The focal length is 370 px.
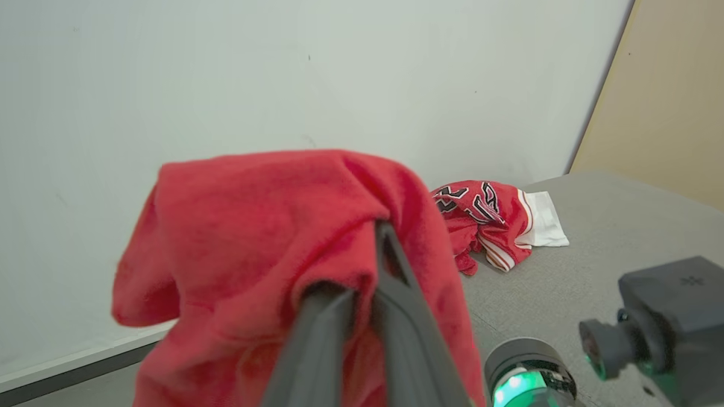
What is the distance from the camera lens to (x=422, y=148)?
0.99 metres

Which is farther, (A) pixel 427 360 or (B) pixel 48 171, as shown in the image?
(B) pixel 48 171

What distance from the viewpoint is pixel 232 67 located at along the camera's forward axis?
59.9 centimetres

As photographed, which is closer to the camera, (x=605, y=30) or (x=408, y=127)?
(x=408, y=127)

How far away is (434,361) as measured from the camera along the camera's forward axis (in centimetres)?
6.4

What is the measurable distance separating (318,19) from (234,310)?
0.68 metres

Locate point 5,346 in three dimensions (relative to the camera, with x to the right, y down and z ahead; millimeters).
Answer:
(-574, 232, 541)

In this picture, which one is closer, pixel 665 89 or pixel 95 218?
pixel 95 218

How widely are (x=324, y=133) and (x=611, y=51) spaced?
1399mm

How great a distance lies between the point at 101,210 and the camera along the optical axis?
0.56 m

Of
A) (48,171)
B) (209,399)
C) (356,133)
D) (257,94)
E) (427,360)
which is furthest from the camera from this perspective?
(356,133)

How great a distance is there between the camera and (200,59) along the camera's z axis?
0.56 m

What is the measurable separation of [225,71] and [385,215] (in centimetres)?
59.7

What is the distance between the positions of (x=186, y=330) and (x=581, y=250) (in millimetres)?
671

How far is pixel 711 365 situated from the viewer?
3.90 inches

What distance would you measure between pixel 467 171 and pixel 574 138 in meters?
0.76

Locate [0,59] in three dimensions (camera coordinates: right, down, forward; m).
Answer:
(-0.448, -0.180, 0.416)

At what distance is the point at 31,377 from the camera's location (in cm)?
57.3

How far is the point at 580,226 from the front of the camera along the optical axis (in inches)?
27.24

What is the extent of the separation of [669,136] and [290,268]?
5.473ft

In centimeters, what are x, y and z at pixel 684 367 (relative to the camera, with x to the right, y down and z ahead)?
(9.1, 4.6, 10.0)

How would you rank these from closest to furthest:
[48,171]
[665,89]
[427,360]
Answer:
[427,360] < [48,171] < [665,89]

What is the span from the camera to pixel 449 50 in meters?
0.90
